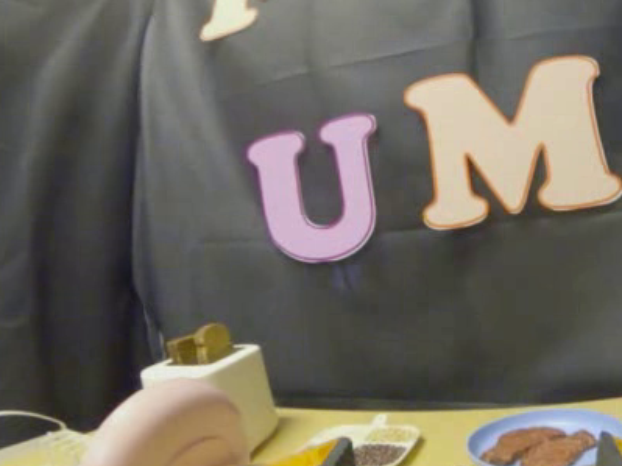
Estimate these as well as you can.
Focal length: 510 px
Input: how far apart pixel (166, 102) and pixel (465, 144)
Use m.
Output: 0.80 metres
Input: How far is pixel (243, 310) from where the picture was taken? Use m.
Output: 1.14 metres
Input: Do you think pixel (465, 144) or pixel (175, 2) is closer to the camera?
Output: pixel (465, 144)
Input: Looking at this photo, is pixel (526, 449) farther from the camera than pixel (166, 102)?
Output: no
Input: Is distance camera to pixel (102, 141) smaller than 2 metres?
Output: yes
